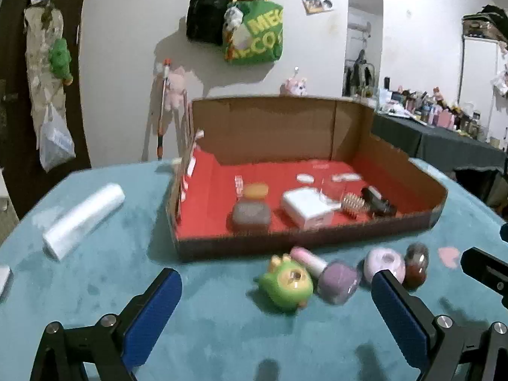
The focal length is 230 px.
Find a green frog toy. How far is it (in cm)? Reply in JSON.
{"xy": [286, 289], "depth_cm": 17.8}
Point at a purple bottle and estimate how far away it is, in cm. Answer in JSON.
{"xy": [335, 281], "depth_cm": 19.9}
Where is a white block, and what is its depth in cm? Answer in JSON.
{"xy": [307, 208], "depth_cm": 28.0}
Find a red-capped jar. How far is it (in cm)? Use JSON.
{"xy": [416, 264], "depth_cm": 21.1}
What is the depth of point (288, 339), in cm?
16.4
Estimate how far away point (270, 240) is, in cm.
22.6
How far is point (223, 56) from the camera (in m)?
1.112
